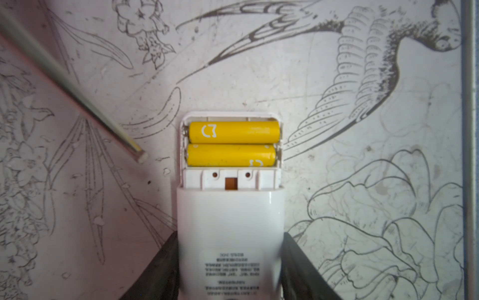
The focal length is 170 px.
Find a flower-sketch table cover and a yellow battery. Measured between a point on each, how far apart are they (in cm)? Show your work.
Flower-sketch table cover: at (351, 67), depth ≈ 9.3 cm
Yellow battery: at (205, 154), depth ≈ 7.9 cm
Gap in the image plane ≈ 9.1 cm
Depth gap = 9.3 - 7.9 = 1.4 cm
Total distance = √(gap in the image plane² + depth gap²) = √(9.1² + 1.4²) = 9.2 cm
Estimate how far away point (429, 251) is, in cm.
10.6
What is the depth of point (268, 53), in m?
0.091
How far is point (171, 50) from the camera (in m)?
0.088
